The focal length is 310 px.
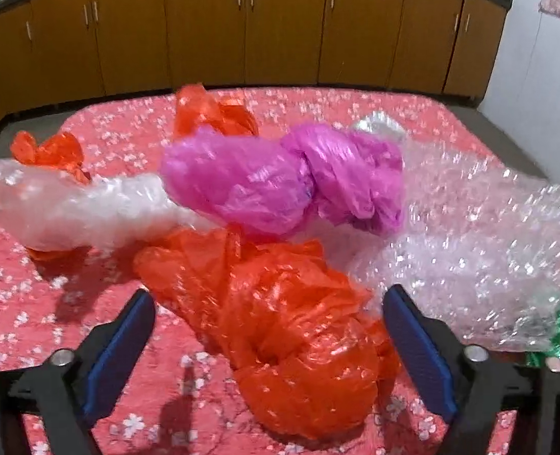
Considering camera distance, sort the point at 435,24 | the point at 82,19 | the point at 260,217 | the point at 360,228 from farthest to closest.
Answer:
1. the point at 435,24
2. the point at 82,19
3. the point at 360,228
4. the point at 260,217

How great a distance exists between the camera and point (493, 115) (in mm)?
1560

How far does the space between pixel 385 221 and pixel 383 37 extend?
158.8 centimetres

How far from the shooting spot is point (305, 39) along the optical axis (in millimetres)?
1321

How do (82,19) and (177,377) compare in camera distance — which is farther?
(82,19)

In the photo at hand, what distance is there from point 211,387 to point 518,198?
167mm

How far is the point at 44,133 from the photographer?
1.24 meters

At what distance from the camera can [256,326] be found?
116mm

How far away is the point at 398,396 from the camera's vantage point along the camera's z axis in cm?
13.8

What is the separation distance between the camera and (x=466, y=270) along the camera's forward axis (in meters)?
0.11

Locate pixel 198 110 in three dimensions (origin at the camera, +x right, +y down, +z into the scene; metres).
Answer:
(-0.055, -0.079, 0.200)

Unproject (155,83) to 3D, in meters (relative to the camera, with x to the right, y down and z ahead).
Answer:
(-0.630, -0.723, 1.392)

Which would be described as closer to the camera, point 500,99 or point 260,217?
point 260,217

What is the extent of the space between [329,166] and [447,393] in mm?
112

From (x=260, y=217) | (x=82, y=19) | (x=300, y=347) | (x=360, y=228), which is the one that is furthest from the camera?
(x=82, y=19)

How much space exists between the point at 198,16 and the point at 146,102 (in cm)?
116.1

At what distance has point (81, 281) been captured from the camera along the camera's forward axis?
176 millimetres

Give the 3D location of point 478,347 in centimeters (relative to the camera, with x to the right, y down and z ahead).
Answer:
(5.7, 3.5, 7.3)

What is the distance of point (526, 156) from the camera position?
1.32 m

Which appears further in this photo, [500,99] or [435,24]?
[500,99]

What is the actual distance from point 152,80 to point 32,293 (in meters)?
1.52

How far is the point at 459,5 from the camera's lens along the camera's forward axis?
1174 millimetres

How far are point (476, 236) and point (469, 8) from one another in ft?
6.09
